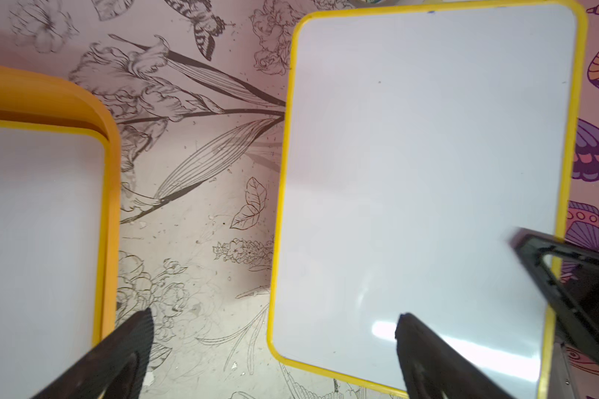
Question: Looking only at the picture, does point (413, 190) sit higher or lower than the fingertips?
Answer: higher

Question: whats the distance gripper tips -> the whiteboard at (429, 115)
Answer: 18.6 centimeters

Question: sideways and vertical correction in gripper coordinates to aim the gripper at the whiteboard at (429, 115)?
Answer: 12.0 centimeters right; 4.6 centimeters up

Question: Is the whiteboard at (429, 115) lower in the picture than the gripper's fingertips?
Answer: no

